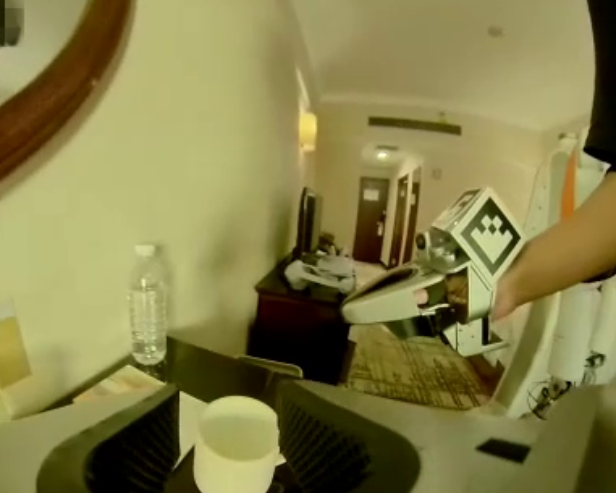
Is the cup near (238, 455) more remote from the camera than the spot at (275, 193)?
no
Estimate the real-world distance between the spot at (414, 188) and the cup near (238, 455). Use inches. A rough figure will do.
It comes to 174in.
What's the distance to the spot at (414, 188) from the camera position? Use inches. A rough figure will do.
Maybe 159in.
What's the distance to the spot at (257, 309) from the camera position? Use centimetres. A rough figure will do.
About 118cm from the camera.
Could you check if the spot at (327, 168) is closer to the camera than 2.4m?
no
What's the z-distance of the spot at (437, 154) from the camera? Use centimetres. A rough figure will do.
Its depth is about 381cm.
